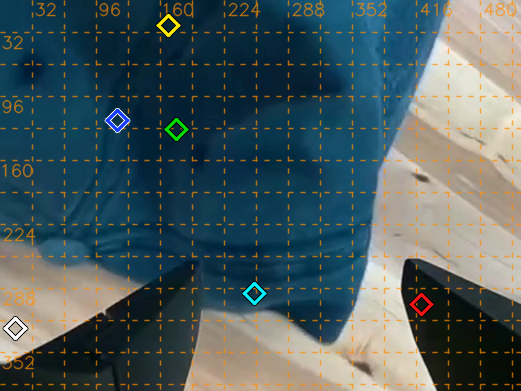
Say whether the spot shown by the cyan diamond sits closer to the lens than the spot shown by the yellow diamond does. nope
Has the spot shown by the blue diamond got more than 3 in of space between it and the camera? yep
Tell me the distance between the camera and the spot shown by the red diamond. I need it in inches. 3.7
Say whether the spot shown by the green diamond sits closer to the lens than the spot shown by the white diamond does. yep
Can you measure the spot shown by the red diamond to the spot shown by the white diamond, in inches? 6.6
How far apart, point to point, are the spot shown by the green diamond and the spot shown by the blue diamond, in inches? 0.7
